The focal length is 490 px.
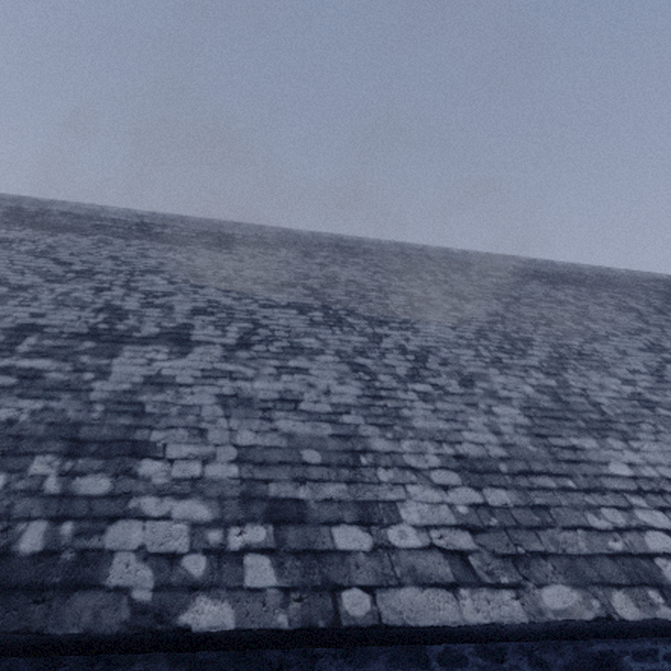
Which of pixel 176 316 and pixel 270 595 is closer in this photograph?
pixel 270 595

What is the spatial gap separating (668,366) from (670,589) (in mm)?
5400

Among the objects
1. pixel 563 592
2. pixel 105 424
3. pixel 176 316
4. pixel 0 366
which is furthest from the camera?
pixel 176 316

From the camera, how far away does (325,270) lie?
1003 cm

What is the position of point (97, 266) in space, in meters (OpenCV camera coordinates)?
(-4.19, -1.21, 8.12)

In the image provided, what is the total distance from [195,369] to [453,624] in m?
3.88

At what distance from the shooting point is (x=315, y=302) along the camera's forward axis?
8538 millimetres

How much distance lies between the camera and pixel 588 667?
176 inches

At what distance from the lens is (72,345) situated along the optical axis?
5910mm

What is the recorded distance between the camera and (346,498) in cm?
483

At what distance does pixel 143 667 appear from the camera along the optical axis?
341cm

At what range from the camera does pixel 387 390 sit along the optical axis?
6.57m

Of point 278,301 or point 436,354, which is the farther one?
point 278,301

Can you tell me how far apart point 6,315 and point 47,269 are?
66.3 inches

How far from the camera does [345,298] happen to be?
29.4ft

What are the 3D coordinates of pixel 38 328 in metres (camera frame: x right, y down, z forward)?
(-3.97, -0.09, 6.08)

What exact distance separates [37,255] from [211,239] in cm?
356

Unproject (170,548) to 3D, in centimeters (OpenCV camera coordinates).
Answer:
(-138, 178, 388)

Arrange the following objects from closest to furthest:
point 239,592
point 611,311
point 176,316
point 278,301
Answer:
point 239,592
point 176,316
point 278,301
point 611,311

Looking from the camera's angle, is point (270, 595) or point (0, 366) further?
point (0, 366)

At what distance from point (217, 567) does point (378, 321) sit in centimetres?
527

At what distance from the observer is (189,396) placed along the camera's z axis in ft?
18.1

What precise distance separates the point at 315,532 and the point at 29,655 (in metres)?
2.34
